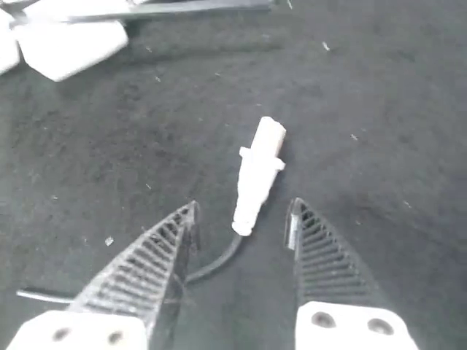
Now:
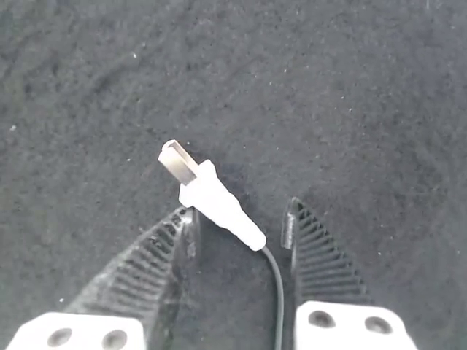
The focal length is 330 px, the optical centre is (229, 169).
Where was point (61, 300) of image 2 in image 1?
hidden
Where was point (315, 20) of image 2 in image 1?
out of view
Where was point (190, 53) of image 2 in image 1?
[400, 125]
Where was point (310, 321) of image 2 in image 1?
on the gripper
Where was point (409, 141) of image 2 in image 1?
out of view
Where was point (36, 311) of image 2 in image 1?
out of view
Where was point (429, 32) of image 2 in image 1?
out of view
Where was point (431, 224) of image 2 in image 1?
out of view
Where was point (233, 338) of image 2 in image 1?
out of view
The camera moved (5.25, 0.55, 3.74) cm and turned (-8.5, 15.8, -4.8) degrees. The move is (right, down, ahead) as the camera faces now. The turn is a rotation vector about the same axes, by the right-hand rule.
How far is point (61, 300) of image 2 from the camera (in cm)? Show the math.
Same point in image 1: hidden, so can't triangulate
Depth ≈ 12.7 cm
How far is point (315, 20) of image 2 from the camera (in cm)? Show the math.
Same point in image 1: out of view, so can't triangulate
Depth ≈ 13.4 cm
